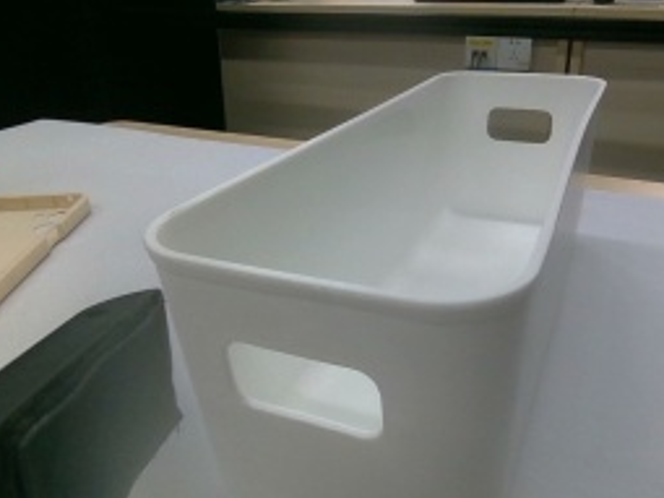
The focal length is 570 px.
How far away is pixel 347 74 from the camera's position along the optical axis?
1.649m

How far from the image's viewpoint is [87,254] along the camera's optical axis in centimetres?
36.9

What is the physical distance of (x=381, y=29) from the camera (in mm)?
1211

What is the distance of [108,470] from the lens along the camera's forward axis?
0.245 ft

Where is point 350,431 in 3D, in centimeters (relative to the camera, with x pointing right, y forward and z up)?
(0.5, 13.8, -4.5)

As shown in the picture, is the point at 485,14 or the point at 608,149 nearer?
the point at 485,14

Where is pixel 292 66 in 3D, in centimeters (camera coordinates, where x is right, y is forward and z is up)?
(-11.0, 172.3, 54.1)

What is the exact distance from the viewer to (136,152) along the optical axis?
56.6 centimetres

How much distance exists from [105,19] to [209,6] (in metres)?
0.326

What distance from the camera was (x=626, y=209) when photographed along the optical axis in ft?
1.231

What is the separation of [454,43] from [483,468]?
149.0 cm

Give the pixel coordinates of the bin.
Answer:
[363, 389]

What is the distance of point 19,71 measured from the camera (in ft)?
4.940

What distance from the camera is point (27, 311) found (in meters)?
0.310

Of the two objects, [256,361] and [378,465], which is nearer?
[378,465]

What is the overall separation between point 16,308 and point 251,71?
5.218 feet

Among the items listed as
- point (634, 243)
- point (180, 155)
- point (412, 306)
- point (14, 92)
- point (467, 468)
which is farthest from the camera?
point (14, 92)

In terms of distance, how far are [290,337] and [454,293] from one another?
0.184 m
